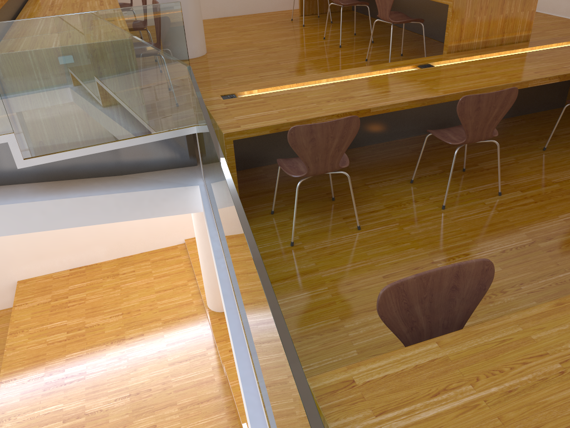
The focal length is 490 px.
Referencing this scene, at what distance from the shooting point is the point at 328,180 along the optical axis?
3.36m

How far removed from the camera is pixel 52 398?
5.59 meters

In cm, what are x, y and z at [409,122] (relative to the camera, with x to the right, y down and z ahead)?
(97, -71, 383)

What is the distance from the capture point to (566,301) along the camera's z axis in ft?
4.64

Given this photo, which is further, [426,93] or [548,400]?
[426,93]

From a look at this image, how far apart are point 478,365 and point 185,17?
4.28 m

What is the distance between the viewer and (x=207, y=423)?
17.1 ft

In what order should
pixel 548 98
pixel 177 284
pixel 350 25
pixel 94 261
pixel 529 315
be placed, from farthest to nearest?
1. pixel 94 261
2. pixel 177 284
3. pixel 350 25
4. pixel 548 98
5. pixel 529 315

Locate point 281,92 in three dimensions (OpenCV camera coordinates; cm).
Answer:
(-2, -77, 311)

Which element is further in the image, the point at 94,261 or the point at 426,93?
the point at 94,261

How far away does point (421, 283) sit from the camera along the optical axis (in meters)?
1.42

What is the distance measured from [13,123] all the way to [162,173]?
103 cm

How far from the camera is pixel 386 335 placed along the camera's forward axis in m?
2.14

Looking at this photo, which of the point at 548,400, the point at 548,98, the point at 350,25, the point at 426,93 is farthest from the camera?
the point at 350,25

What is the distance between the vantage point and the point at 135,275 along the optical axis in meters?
7.41

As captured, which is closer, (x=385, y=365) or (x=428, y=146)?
(x=385, y=365)

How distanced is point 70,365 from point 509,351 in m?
5.88

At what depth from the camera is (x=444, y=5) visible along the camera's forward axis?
473 cm

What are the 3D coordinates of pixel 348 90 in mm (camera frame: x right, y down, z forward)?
(398, -773, 3081)

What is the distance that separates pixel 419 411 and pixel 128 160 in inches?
113

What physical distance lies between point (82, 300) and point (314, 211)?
5.14 metres

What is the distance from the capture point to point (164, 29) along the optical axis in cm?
295

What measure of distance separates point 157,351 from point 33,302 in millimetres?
2209
